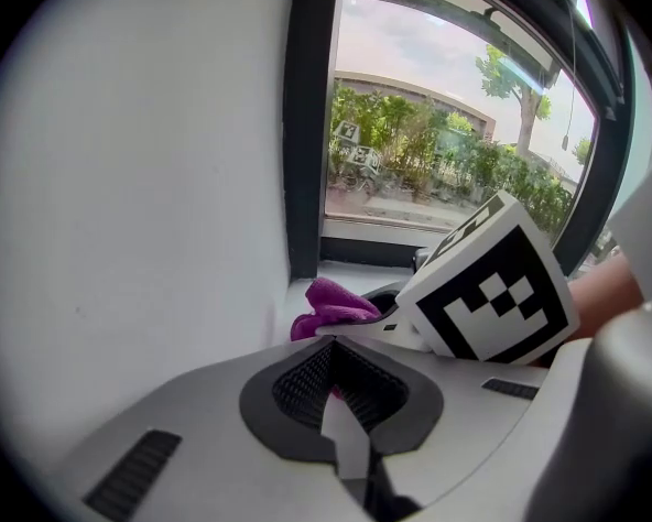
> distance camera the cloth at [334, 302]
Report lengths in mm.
about 162 millimeters
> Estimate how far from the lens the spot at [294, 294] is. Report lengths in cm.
about 24.5 centimeters
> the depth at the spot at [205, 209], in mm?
about 70 millimeters
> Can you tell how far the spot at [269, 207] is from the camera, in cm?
about 15.1 centimeters
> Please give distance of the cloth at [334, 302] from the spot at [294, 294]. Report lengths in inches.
about 3.9 inches
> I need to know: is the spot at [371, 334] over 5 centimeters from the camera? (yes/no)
yes
